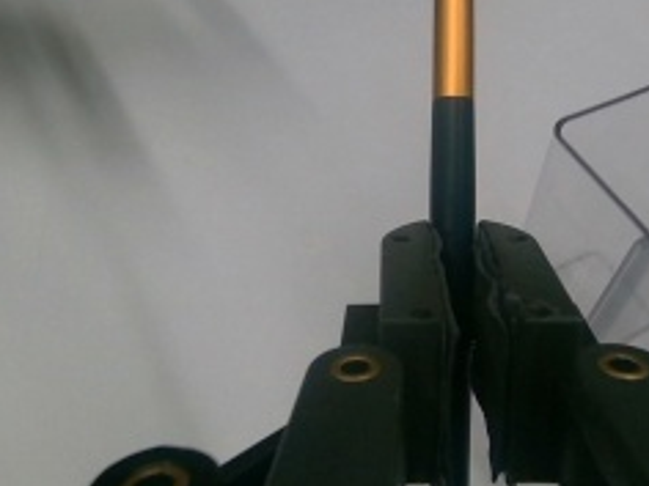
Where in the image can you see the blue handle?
(452, 179)

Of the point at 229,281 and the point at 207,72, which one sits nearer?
the point at 229,281

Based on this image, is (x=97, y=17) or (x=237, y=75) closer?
(x=237, y=75)

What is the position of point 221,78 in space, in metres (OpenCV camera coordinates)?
(-0.056, -0.093, 0.344)

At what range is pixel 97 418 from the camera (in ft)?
0.772

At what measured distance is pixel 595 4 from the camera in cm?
37.0

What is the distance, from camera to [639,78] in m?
0.326

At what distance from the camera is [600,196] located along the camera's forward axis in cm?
15.6

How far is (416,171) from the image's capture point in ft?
0.970

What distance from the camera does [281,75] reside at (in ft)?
1.125

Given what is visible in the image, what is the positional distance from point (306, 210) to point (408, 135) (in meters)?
0.070

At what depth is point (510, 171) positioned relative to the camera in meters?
0.291

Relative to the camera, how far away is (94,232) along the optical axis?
0.287 m

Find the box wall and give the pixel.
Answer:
[633, 207]

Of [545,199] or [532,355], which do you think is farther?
[545,199]

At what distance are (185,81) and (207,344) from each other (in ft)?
0.540

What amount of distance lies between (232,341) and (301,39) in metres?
0.198

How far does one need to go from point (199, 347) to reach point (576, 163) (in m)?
0.162

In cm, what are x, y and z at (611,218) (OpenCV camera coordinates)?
(7.9, -0.7, 15.5)
